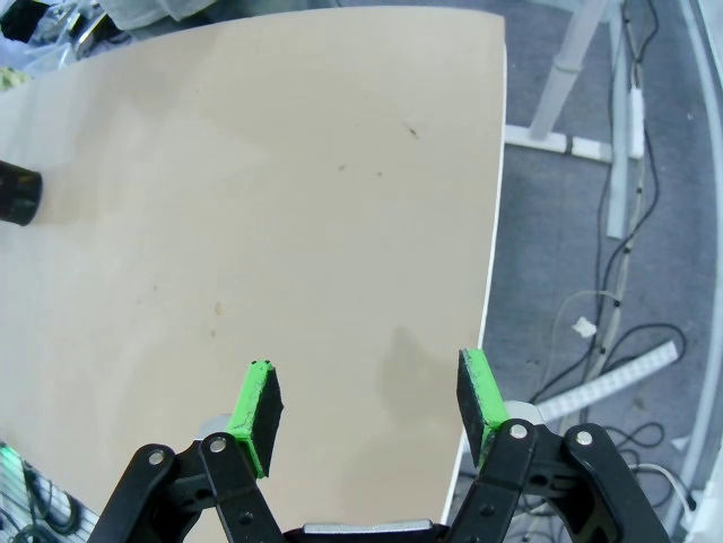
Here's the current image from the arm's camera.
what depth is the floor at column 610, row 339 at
roughly 1069 mm
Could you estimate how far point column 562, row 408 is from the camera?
roughly 1078 mm
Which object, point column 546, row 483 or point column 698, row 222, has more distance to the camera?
point column 698, row 222
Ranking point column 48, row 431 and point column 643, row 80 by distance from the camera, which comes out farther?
point column 643, row 80
